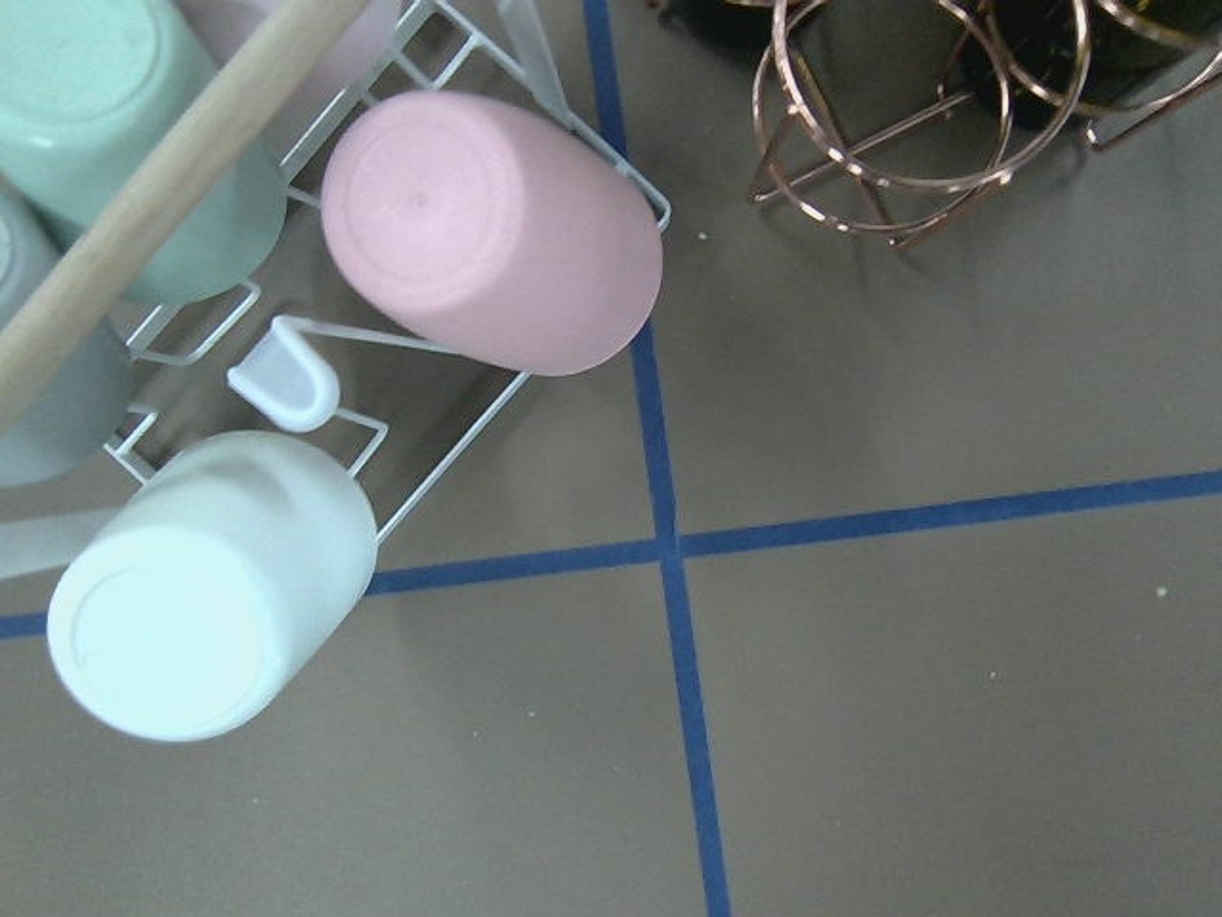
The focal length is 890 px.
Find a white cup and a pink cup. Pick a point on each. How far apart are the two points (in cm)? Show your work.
White cup: at (197, 602), depth ≈ 21.4 cm
Pink cup: at (472, 218), depth ≈ 20.6 cm
Difference in the image plane ≈ 11.3 cm
Depth difference = 21.4 - 20.6 = 0.8 cm
Distance = √(difference in the image plane² + depth difference²) = √(11.3² + 0.8²) = 11.3 cm
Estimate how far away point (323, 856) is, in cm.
38.1
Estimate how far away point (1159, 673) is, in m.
0.36
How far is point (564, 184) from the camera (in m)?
0.22
